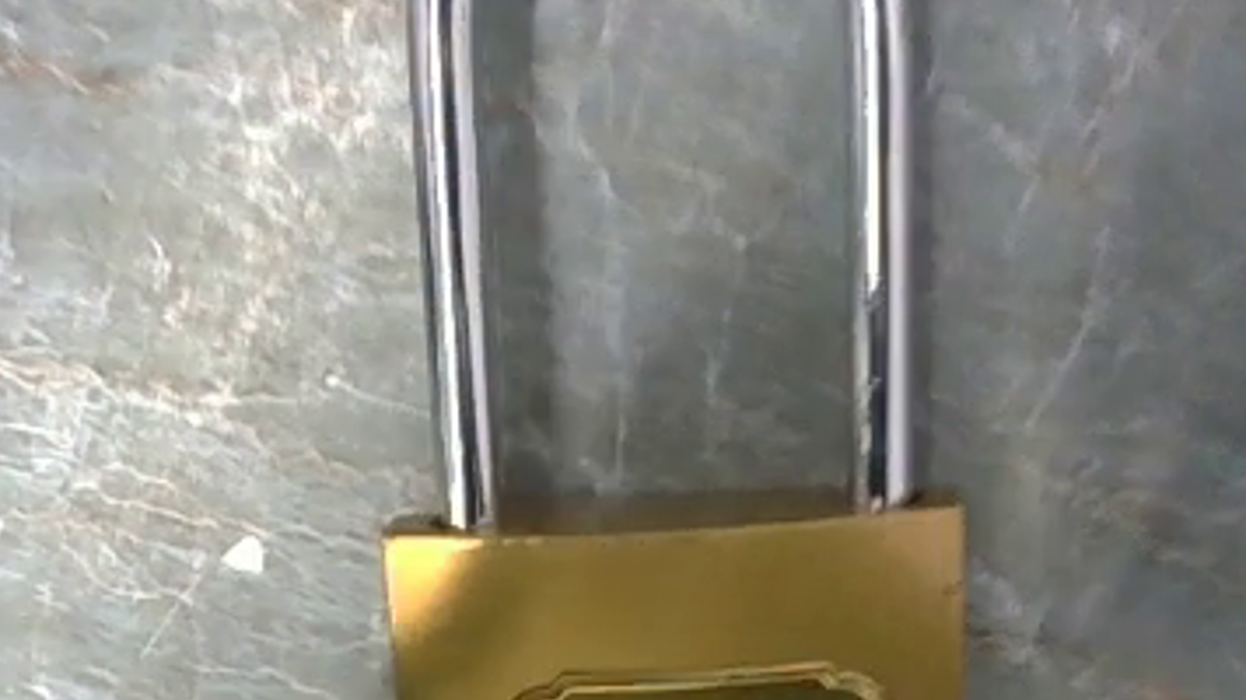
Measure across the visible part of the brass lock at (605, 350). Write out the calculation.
Physical size ≈ 4.8 cm
Edges: (432, 350), (908, 350)
Size in pixels = 908 - 432 = 476 px
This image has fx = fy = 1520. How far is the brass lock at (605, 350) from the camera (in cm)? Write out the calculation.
Distance = focal length · physical size / size in pixels = 1520 · 4.8 / 476 = 15.3 cm
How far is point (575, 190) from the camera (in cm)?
15.1
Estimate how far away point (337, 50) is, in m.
0.149
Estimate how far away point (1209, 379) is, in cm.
15.2
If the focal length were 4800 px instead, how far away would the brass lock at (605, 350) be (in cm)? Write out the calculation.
Distance = focal length · physical size / size in pixels = 4800 · 4.8 / 476 = 48.4 cm
